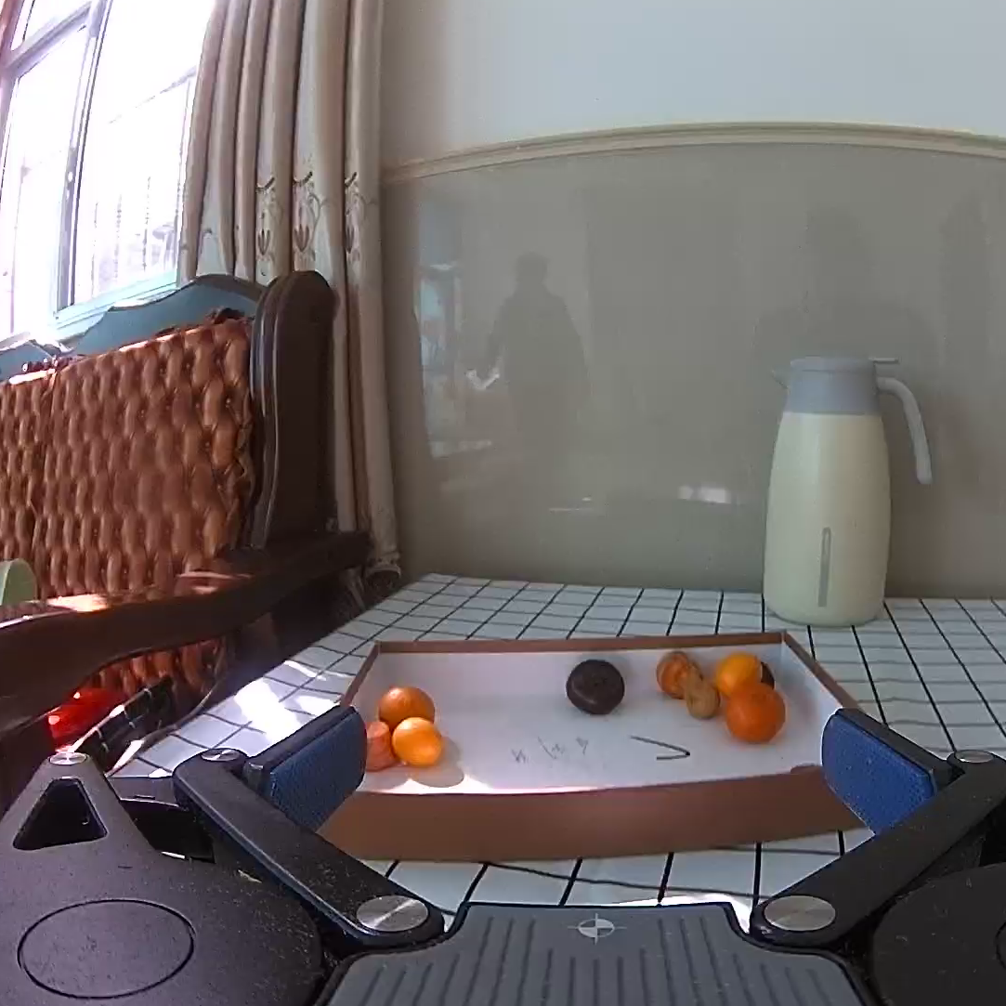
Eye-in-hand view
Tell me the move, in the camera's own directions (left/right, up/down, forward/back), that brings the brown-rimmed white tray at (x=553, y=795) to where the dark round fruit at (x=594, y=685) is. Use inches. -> 0.8 in right; 0.8 in up; 6.9 in forward.
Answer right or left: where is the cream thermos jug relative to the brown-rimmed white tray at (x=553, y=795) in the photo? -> Right.
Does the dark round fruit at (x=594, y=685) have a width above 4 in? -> No.
